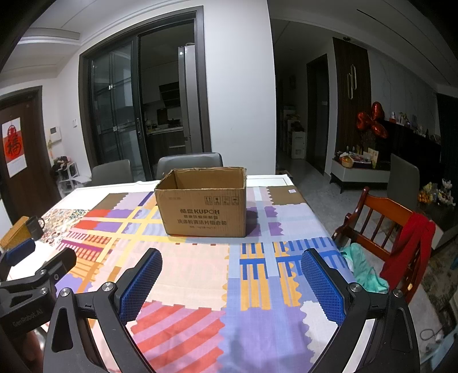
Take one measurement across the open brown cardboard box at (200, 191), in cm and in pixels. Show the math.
True size ≈ 20.8 cm
Edges: (200, 167), (200, 236)
Size in pixels = 236 − 167 = 69 px
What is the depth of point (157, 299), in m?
0.300
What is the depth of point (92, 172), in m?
0.955
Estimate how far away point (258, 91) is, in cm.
129.5
